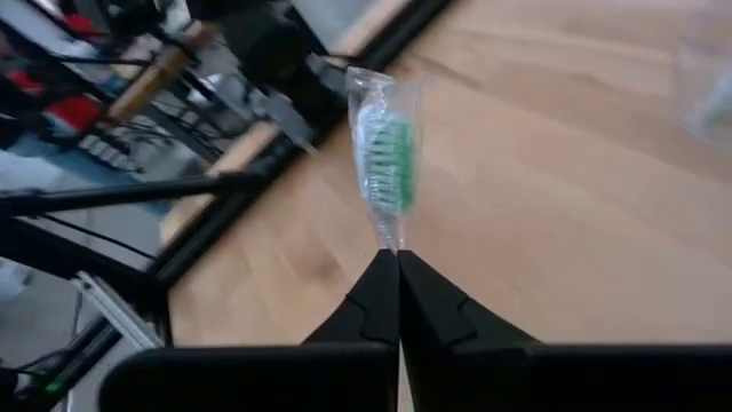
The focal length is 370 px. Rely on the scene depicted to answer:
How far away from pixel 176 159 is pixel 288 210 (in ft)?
9.868

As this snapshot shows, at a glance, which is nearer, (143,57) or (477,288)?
(477,288)

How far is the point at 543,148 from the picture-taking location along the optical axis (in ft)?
1.056

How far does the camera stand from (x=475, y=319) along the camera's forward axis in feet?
0.215

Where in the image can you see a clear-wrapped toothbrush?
[389, 160]

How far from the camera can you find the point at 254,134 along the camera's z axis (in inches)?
25.36

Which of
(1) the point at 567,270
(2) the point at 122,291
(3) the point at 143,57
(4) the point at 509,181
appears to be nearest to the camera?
(1) the point at 567,270

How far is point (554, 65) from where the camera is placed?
0.364 meters

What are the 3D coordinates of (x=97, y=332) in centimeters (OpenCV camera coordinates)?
(-39.1, 19.0, 54.1)

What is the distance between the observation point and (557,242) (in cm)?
27.3

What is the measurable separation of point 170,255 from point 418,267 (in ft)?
1.798

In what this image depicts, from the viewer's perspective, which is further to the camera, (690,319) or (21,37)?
(21,37)

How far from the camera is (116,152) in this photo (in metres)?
1.629

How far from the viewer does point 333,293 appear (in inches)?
14.30

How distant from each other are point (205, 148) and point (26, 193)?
1363 millimetres

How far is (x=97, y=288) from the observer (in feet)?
1.506

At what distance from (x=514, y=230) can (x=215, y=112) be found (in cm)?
286.1

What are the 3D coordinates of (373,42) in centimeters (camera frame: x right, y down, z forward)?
(1.3, -23.9, 55.4)
